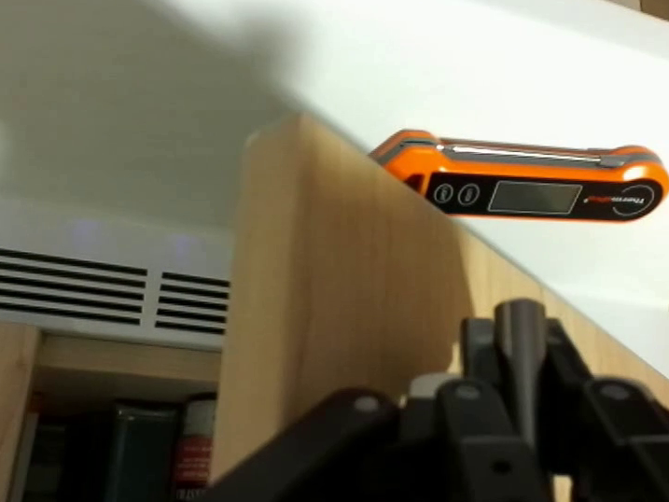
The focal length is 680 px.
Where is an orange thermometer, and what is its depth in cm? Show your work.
Pixel: (536, 186)
Endpoints: (517, 217), (522, 145)
Size in pixels = sqrt((522 - 517)^2 + (217 - 145)^2) = 72 px
Physical size ≈ 3.7 cm
Depth = focal length * physical size / size in pixels = 680 * 3.7 / 72 = 34.9 cm
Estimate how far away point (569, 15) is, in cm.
31.3
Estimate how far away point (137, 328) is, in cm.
34.2
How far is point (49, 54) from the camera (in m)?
0.285
